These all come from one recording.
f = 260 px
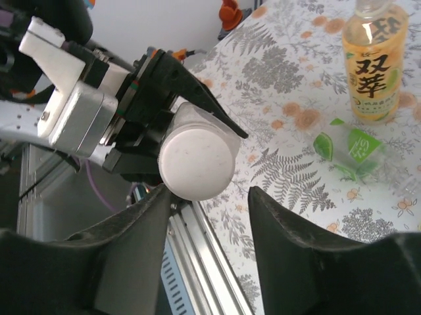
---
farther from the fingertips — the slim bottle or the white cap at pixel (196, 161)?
the slim bottle
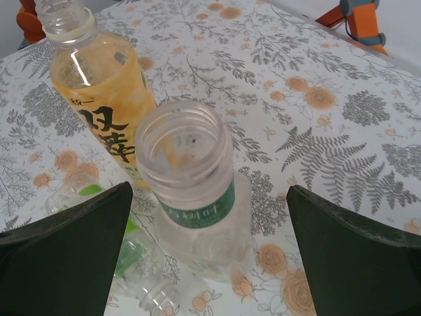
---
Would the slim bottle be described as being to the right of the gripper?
no
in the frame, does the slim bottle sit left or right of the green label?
left
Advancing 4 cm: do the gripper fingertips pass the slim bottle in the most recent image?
no
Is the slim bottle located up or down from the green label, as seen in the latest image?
up
